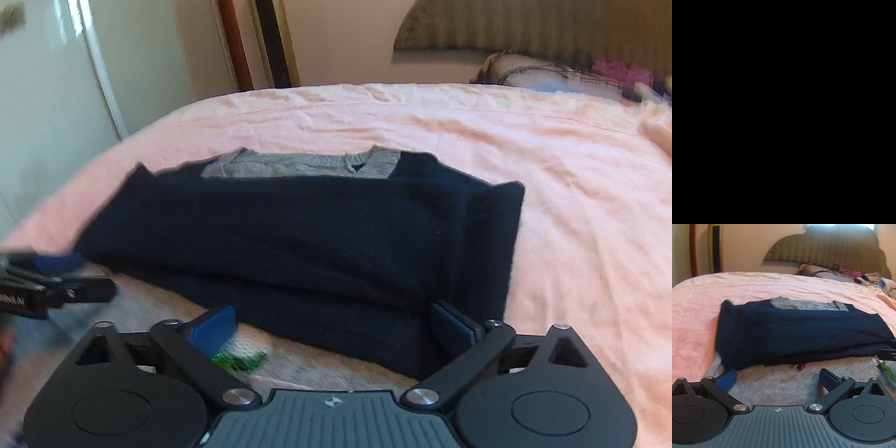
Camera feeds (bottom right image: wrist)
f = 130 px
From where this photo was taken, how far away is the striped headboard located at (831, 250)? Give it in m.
1.123 meters
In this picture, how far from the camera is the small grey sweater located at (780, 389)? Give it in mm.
133 millimeters
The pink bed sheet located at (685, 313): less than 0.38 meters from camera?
yes
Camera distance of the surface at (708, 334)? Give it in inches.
7.3 inches
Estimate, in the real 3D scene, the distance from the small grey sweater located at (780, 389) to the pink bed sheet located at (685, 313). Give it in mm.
259 millimeters
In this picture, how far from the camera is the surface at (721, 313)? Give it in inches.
8.3 inches
